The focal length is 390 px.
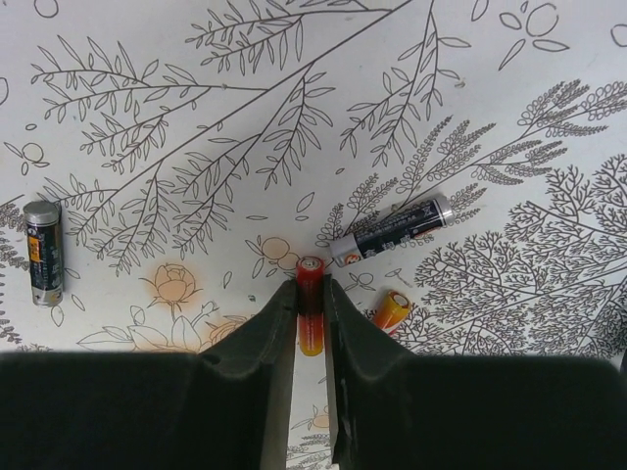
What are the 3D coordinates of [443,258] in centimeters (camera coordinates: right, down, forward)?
(4.8, 0.7, 14.4)

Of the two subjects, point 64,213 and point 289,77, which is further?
point 64,213

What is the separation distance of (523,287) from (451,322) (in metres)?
0.031

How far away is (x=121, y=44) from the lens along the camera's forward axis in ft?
0.354

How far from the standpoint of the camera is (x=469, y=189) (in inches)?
5.08

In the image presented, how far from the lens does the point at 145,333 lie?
16.5 centimetres

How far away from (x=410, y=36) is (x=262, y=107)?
47mm

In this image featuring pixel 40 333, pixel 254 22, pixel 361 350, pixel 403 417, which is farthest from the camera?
pixel 40 333

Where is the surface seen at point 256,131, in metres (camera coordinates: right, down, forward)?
(-0.018, -0.034, 0.120)

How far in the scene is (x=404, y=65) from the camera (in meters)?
0.110

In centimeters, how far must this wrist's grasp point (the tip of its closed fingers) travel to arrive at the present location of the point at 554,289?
9.6

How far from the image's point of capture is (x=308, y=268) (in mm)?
141

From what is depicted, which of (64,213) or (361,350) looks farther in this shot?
(64,213)

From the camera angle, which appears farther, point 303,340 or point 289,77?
point 303,340

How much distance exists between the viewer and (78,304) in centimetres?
15.7

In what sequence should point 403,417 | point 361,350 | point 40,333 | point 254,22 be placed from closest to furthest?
point 403,417 < point 361,350 < point 254,22 < point 40,333

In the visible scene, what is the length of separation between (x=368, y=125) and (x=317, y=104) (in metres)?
0.017

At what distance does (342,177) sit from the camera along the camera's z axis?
12.8 centimetres

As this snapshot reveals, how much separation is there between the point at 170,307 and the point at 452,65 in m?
0.134

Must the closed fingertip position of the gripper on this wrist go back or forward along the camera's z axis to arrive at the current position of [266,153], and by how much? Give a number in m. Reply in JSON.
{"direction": "back", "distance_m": 0.025}

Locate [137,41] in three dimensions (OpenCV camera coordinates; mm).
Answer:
(-50, -56, 107)

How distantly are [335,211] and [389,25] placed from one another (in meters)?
0.058

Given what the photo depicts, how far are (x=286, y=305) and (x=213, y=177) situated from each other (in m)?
0.049

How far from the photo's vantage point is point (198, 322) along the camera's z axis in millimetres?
162

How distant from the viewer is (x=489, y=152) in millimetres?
123

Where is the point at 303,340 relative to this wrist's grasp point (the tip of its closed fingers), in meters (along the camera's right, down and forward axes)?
(-0.003, 0.022, 0.009)

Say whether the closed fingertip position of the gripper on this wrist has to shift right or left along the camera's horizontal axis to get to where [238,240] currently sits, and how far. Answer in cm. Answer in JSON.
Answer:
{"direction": "left", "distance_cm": 2.6}
